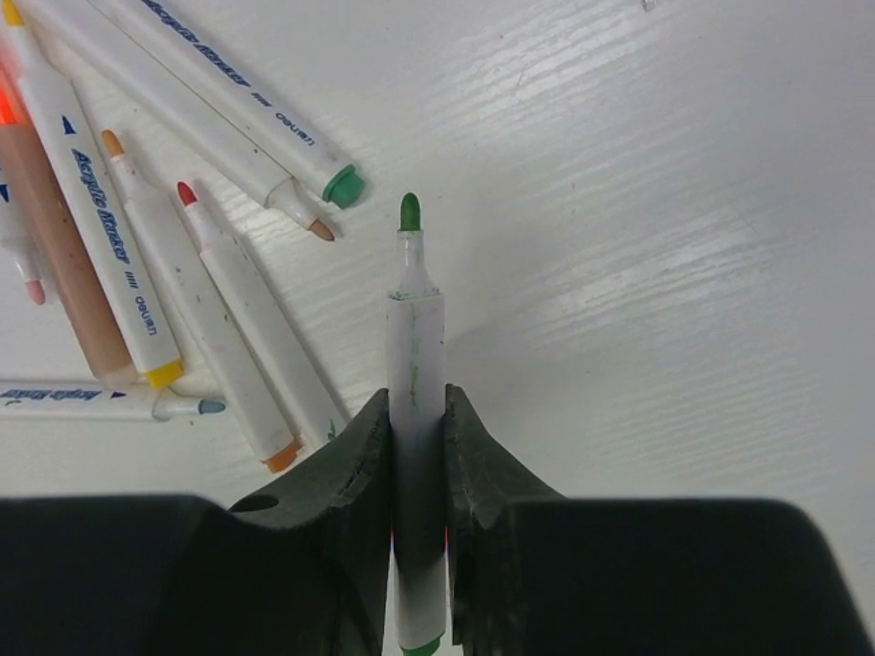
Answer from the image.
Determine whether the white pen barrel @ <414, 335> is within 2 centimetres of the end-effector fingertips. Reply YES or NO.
NO
